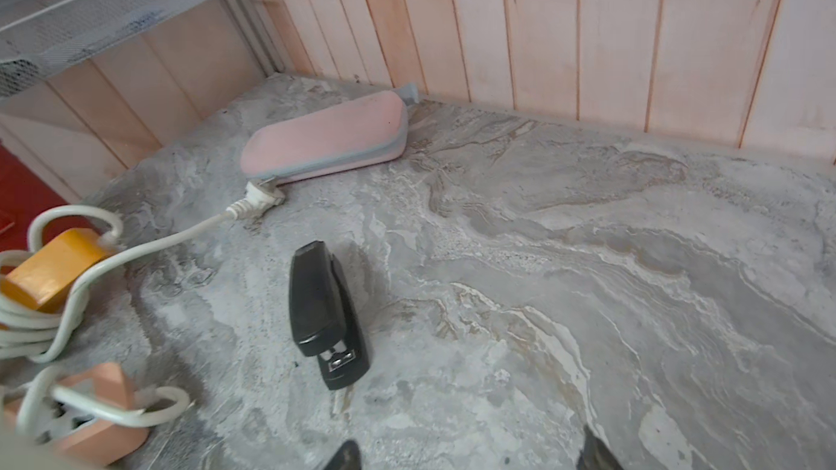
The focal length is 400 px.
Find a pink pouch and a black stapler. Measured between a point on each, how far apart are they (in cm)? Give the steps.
Pink pouch: pixel (325, 145), depth ≈ 39.6 cm
Black stapler: pixel (319, 301), depth ≈ 25.0 cm
Gap in the image plane ≈ 13.0 cm
Depth gap = 39.6 - 25.0 = 14.6 cm
Straight-line distance = √(gap in the image plane² + depth gap²) = √(13.0² + 14.6²) = 19.5 cm
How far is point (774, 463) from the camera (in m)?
0.18
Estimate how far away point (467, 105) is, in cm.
50.8
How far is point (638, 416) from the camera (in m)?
0.21
